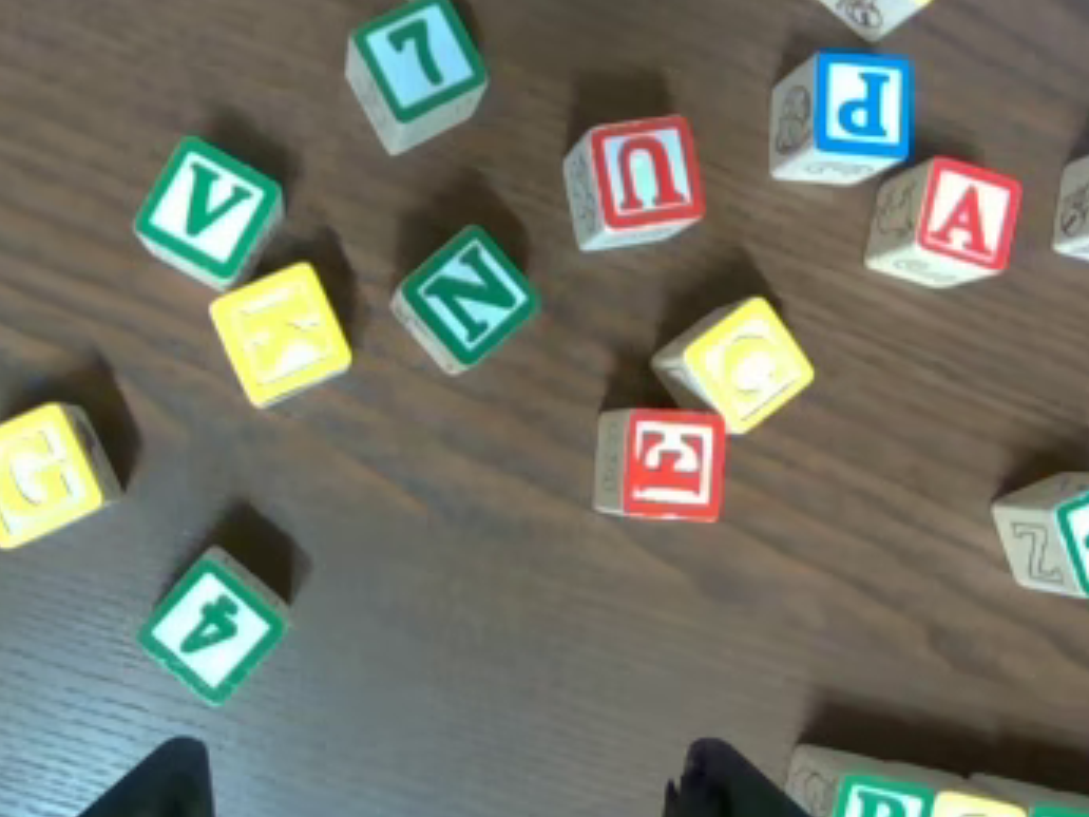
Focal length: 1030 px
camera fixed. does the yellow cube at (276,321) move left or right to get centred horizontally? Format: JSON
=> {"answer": "right"}
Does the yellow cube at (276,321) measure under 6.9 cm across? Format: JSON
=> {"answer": true}
